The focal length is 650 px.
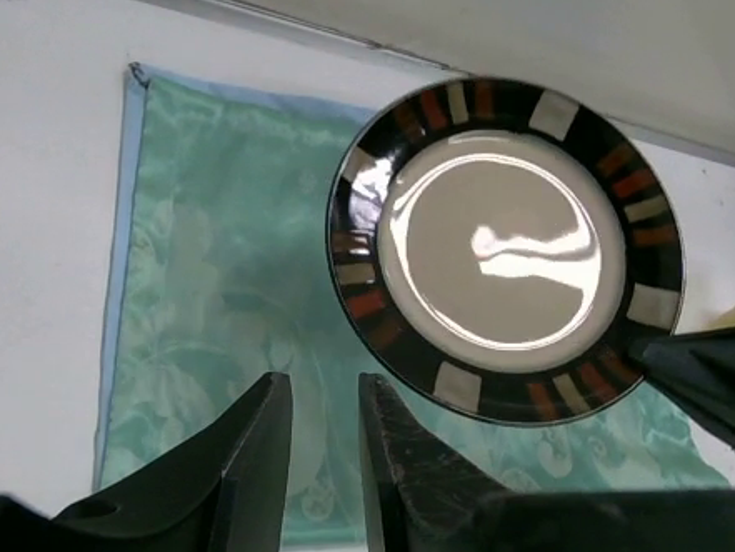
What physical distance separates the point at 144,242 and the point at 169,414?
13.5 centimetres

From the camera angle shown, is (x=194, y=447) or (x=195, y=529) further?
(x=194, y=447)

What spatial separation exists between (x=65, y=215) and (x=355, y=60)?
1.085ft

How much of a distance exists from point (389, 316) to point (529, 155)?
0.478 ft

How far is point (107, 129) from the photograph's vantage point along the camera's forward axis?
527mm

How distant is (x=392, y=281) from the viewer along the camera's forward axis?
381 mm

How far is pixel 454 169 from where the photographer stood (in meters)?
0.413

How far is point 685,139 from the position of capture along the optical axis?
0.863 meters

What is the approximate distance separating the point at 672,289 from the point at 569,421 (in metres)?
0.107

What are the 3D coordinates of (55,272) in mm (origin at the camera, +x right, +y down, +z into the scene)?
(-226, -2, 465)

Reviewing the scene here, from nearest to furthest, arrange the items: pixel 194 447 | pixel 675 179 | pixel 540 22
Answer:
pixel 194 447 < pixel 540 22 < pixel 675 179

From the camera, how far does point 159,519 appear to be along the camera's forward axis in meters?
0.066

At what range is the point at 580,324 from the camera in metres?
0.395

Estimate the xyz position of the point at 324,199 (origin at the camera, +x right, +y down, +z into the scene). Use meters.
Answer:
(-0.038, -0.067, 0.577)

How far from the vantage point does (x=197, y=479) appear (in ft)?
0.273

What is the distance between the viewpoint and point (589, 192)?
0.424m

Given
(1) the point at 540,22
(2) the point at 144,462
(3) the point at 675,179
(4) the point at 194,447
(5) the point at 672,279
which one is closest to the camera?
(4) the point at 194,447

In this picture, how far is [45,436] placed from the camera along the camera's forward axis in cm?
42.1

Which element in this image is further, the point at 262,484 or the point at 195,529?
the point at 262,484

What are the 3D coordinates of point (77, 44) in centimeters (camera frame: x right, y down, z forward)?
(-24.3, -19.4, 54.7)

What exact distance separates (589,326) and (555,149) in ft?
0.381

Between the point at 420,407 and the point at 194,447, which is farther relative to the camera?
the point at 420,407

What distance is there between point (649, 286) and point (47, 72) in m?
0.478
